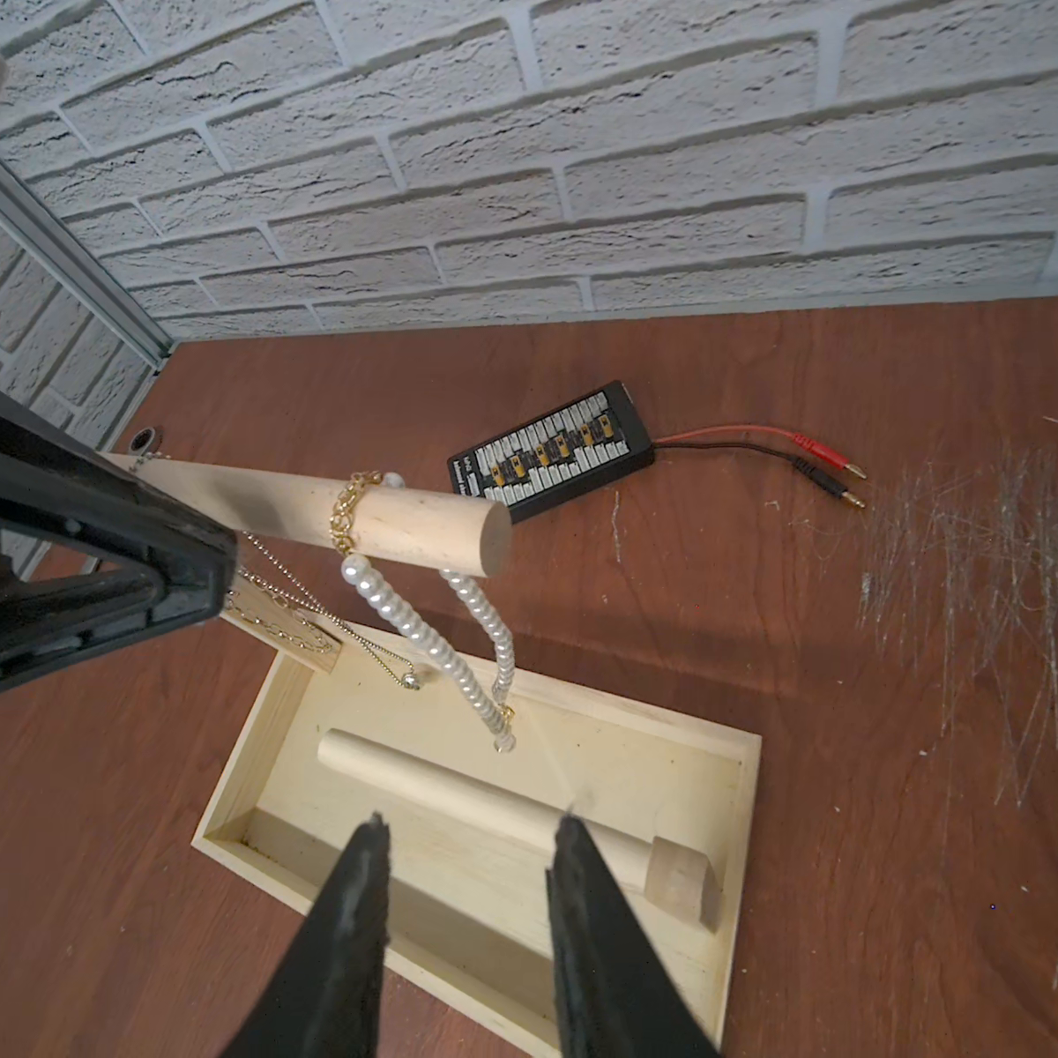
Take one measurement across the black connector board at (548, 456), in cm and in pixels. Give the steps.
Physical span ≈ 6.6 cm
Opposite edges: (532, 421), (568, 499)
Span in the image = √((568 - 532)² + (499 - 421)²) = 86 px
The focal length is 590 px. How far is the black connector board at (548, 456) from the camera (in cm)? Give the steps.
Distance = focal length · physical span / span in the image = 590 · 6.6 / 86 = 45.3 cm
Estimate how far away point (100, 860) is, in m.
0.426
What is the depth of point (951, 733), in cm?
28.4
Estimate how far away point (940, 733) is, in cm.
28.6
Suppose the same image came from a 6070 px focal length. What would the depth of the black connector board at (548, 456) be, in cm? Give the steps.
Distance = focal length · physical span / span in the image = 6070 · 6.6 / 86 = 465.8 cm
